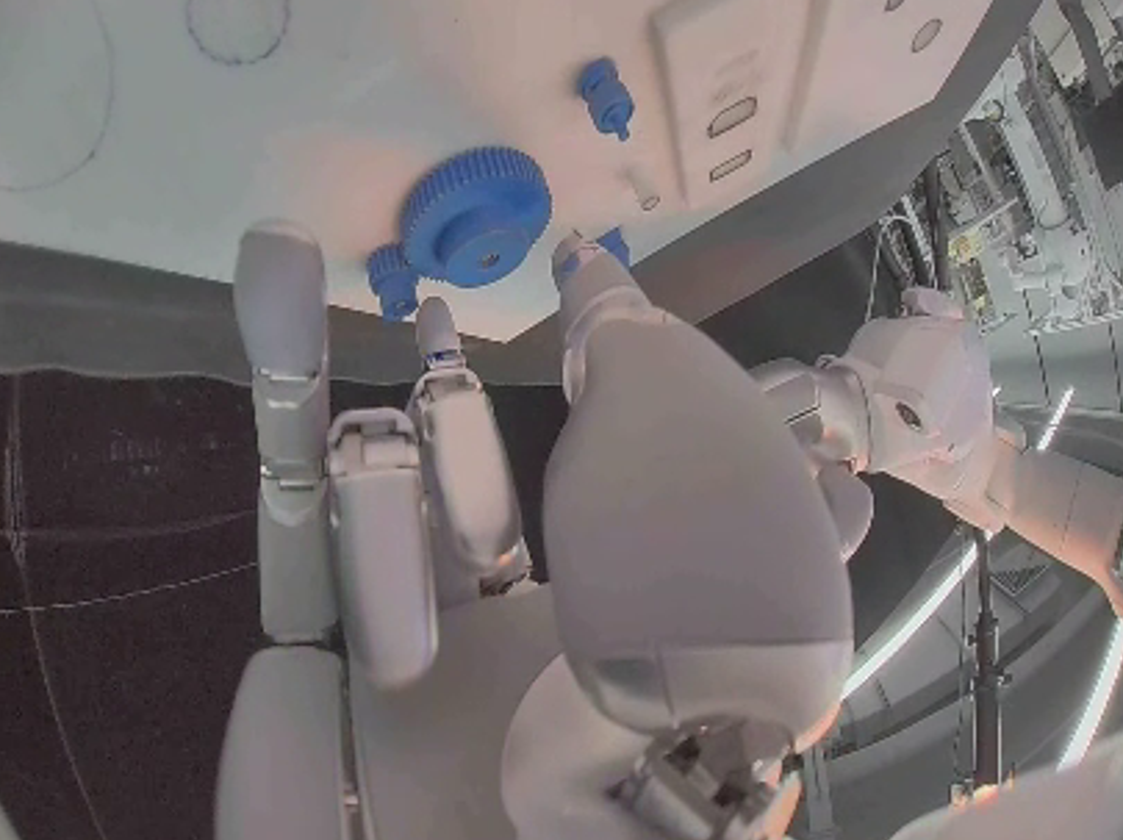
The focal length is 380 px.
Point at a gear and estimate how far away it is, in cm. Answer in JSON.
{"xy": [472, 212], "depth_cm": 13.0}
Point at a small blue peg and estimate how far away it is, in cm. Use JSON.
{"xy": [611, 95], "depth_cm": 10.4}
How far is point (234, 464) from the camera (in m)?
0.55
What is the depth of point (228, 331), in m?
0.15
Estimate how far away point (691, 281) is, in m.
0.36
